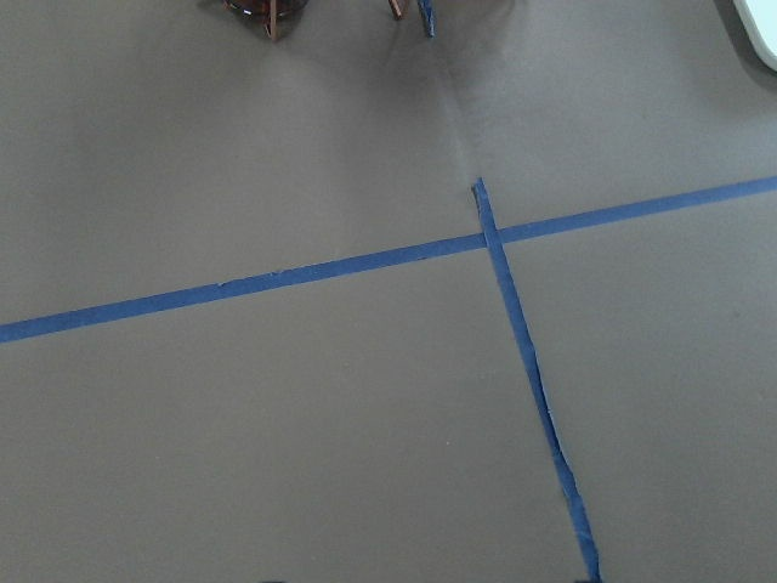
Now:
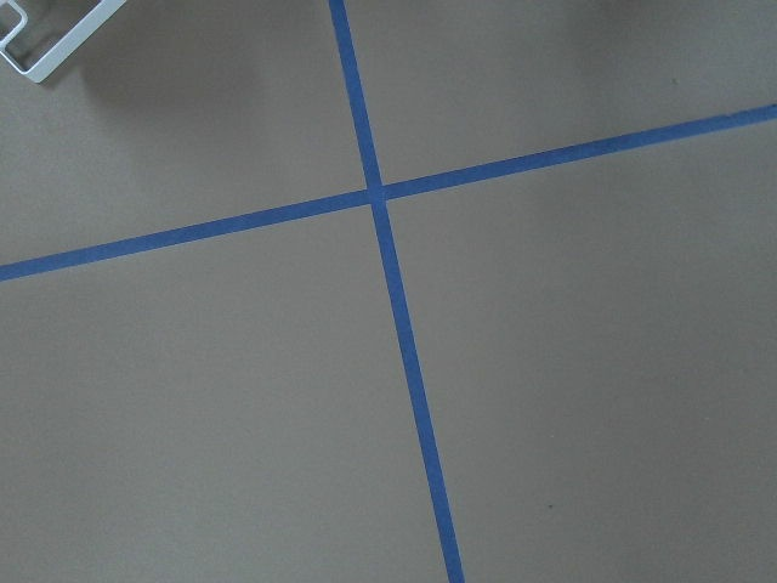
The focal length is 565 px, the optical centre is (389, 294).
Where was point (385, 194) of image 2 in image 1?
out of view
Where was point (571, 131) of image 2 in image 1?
[34, 302]
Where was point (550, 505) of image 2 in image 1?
out of view
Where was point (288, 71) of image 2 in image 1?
out of view
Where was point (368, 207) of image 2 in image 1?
out of view
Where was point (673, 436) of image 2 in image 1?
out of view
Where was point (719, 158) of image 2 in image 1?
[213, 332]
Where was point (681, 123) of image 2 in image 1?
[171, 292]
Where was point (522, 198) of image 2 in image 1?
out of view
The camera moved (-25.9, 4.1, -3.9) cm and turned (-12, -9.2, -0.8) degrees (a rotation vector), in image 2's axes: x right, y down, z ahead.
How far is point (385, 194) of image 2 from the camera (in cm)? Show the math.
Same point in image 1: out of view, so can't triangulate
Depth by eye ≈ 36.5 cm
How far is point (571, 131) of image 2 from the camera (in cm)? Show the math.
Same point in image 1: (34, 302)
Lens distortion: small
Corrected for the turn = (34, 302) rotated by (12, 9.2, 0.8) degrees = (145, 182)
Parallax in x = 145 - 571 = -426 px
Pixels from centre = 145 - 389 = -244 px
Depth = (focal length · move right - pixels from centre · move ahead) / parallax = (565 · (-25.9) - (-244) · (-3.9)) / (-426) = (-14633.5 - 951.6) / (-426) = -15585.1 / (-426) = 36.6 cm
